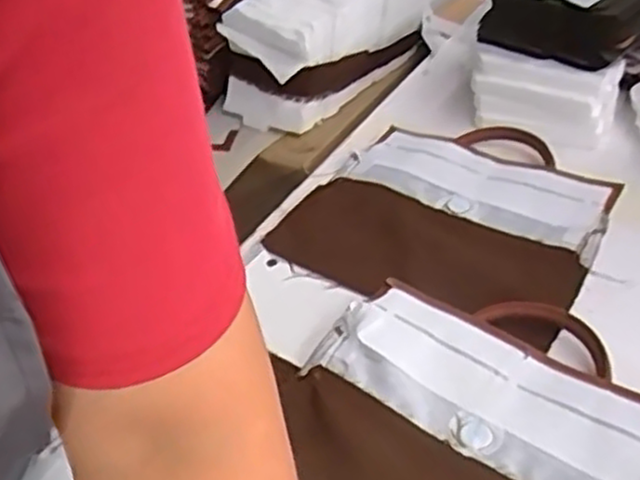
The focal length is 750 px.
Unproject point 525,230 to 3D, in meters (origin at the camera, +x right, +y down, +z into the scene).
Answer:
(0.173, -0.008, 0.634)

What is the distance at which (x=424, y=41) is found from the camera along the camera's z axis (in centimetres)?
94.8

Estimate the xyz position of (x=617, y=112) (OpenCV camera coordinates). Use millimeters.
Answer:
(315, -136, 799)

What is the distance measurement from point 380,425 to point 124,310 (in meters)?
0.294

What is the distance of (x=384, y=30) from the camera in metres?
0.877

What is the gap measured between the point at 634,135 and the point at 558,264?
0.248 metres

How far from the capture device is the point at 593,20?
720mm

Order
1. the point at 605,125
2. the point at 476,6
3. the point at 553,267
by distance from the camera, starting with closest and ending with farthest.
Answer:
the point at 553,267 < the point at 605,125 < the point at 476,6

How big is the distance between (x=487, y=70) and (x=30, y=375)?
0.663 meters

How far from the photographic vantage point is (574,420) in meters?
0.485

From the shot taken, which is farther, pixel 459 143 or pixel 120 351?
pixel 459 143

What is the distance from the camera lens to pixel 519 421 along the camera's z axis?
0.485 m

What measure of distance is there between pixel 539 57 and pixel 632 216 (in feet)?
0.645

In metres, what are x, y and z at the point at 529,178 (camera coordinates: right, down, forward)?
(0.194, -0.057, 0.695)

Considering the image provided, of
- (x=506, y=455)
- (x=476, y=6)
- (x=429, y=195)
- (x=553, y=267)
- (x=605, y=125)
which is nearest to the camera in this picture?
(x=506, y=455)

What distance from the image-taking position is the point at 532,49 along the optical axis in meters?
0.776

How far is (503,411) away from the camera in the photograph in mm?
492

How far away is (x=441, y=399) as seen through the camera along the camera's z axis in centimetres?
49.8

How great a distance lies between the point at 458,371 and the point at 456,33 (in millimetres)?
545

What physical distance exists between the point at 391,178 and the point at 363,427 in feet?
0.949

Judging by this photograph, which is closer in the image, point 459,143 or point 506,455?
point 506,455

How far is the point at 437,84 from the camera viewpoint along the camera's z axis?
2.951 ft

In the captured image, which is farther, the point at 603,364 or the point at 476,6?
the point at 476,6
